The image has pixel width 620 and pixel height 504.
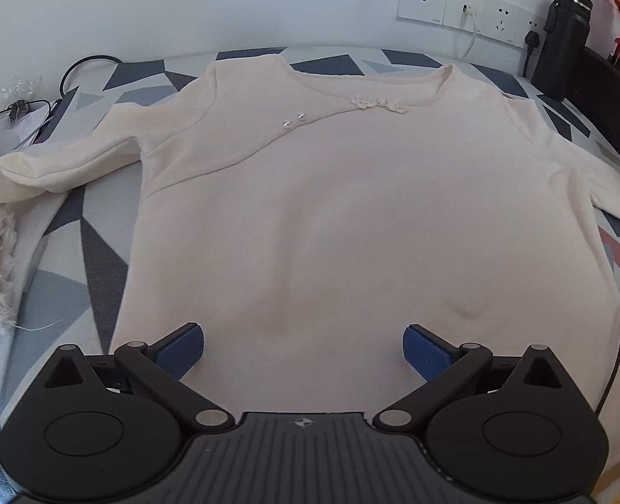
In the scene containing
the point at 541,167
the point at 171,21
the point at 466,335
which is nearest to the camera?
the point at 466,335

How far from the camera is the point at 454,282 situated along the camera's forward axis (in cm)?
18.6

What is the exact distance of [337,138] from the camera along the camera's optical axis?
26.3 centimetres

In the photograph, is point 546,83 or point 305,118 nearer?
point 305,118

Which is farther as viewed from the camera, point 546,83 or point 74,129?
point 546,83

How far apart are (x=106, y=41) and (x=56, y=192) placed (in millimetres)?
335

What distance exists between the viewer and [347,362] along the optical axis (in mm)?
163

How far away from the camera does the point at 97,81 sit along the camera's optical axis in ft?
1.209

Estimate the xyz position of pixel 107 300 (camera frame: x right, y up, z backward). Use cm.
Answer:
(-13.0, -3.1, -16.8)

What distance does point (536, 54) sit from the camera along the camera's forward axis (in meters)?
0.410

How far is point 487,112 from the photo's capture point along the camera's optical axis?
0.310 m

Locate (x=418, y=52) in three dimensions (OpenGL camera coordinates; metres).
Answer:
(0.195, 0.353, -0.450)

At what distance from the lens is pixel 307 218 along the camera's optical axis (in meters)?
0.203

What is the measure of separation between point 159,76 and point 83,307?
0.367 m

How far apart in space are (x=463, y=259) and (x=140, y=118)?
11.64 inches

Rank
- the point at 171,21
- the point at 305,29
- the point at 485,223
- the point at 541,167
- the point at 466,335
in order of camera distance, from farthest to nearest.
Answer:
the point at 305,29, the point at 171,21, the point at 541,167, the point at 485,223, the point at 466,335

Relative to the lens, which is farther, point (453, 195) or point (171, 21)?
point (171, 21)

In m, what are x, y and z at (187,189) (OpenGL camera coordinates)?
(-0.089, 0.045, -0.213)

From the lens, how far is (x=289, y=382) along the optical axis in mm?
156

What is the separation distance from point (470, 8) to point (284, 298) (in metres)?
0.569

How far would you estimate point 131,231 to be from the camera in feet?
0.660

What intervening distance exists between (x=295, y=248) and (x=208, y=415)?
5.46 inches

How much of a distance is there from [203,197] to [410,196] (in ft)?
0.499
